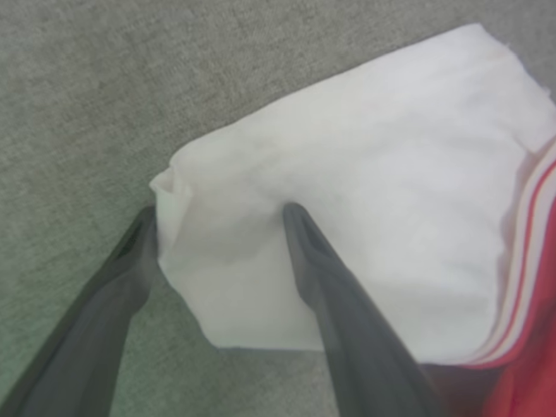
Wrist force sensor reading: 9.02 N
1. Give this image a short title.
Gripper reaching for a garment
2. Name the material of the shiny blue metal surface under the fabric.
It isn't blue metal; it looks like grey woven fabric.
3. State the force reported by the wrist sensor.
9.02 N
4. the depth at the sleeve at pixel [359, 182]? Tell me briefly.
Estimated at 0.111 m.
5. between the spot at [172, 230] and the spot at [483, 244] which is further from camera
Answer in a sentence.
It's the spot at [483, 244].
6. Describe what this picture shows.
Two dark gripper fingers are positioned at a piece of white fabric, joined to red fabric with striped trim, lying on a grey textured surface.
7. What's the range from the camera to the spot at [462, 323]? Answer in a sentence.
The depth is 0.124 m.
